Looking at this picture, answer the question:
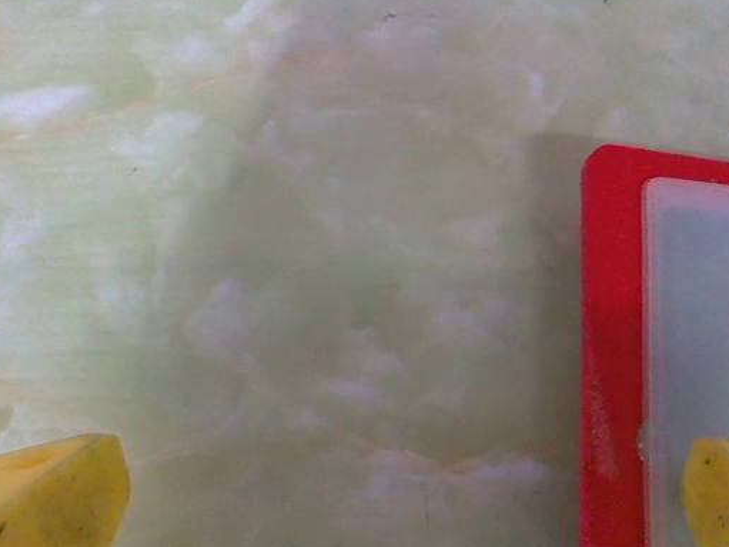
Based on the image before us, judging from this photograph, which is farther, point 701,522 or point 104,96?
point 104,96

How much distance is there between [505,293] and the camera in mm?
114

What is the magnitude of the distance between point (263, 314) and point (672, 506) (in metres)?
0.09

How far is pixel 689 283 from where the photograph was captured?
0.11m

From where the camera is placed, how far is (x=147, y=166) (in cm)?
11.8

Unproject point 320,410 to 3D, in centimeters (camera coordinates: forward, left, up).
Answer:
(11.0, 0.8, -2.6)

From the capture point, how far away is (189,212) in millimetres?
117

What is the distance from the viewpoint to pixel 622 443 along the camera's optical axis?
10.1 cm

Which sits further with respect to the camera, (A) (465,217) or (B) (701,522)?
(A) (465,217)

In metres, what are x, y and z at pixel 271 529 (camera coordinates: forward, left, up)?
(0.106, 0.017, -0.047)

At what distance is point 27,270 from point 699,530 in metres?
0.13

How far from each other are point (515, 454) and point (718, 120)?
0.285ft

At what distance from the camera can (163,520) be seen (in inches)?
4.20

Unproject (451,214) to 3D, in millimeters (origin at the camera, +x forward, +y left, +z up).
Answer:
(117, -18, 12)

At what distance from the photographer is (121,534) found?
0.11 m

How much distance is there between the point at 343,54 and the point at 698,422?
4.09 inches

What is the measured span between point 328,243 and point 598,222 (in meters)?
0.05

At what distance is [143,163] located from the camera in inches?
4.66

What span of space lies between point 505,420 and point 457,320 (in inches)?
0.85

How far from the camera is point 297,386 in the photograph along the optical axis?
0.363 ft
